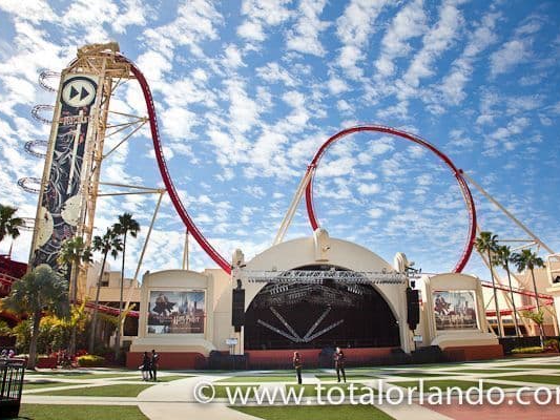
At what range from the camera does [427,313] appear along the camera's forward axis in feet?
120

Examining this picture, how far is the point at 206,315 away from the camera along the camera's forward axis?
32.1 metres

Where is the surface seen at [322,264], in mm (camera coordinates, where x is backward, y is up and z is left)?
(-36152, -4808, -3742)

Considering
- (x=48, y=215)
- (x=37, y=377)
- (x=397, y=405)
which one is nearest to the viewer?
(x=397, y=405)

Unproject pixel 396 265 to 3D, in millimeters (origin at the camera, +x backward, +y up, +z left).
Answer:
(-37492, -5091, -10757)

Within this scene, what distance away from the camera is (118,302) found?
51.9 m

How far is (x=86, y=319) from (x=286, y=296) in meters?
17.3

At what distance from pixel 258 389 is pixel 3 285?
1378 inches

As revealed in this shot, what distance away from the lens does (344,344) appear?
34.9 meters

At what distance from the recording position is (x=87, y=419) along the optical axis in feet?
32.3

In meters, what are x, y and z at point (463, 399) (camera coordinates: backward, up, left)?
(-12.13, -5.66, -5.49)

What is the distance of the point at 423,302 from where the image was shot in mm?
37124

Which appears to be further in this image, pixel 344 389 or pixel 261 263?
pixel 261 263

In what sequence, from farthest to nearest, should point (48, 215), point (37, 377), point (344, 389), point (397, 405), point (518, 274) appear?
point (518, 274) → point (48, 215) → point (37, 377) → point (344, 389) → point (397, 405)

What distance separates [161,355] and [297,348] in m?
10.8

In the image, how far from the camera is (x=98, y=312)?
38222 mm

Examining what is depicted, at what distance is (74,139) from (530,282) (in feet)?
196

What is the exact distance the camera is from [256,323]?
34.1 m

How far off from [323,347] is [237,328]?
7.83 m

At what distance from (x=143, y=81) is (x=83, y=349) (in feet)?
93.1

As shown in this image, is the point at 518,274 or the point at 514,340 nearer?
the point at 514,340

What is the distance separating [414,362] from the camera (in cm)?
3081

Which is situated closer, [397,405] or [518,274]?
[397,405]
